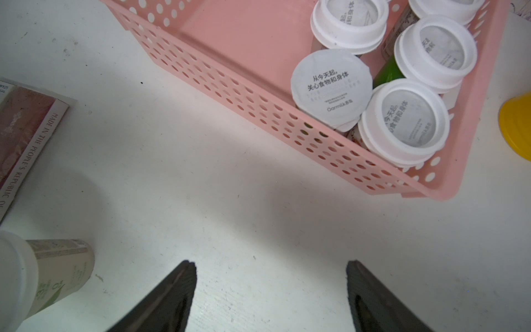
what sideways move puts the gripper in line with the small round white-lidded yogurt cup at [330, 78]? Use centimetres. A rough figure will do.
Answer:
6 centimetres to the right to line up with the small round white-lidded yogurt cup at [330, 78].
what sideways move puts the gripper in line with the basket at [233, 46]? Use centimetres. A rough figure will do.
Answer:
5 centimetres to the left to line up with the basket at [233, 46].
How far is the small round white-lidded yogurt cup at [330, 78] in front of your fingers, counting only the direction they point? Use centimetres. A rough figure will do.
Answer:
12 centimetres along the approach axis.
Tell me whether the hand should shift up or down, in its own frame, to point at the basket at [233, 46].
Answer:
To aim directly at the basket at [233, 46], the end effector must shift, in its own frame, up.
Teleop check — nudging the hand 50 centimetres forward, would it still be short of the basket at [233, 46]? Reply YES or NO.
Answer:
NO
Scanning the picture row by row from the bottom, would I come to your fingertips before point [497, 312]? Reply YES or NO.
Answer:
NO.
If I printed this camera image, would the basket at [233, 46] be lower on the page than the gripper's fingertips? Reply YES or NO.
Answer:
NO.
